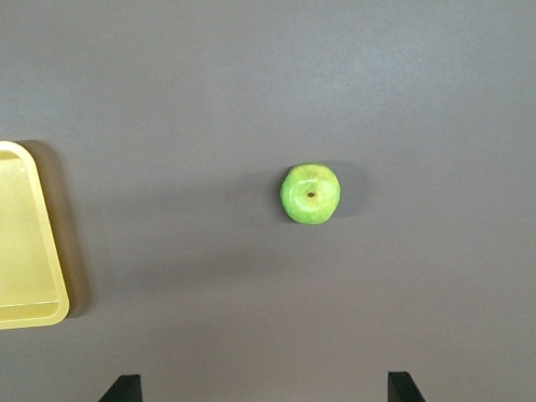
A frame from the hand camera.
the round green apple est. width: 0.073m
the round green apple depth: 0.512m
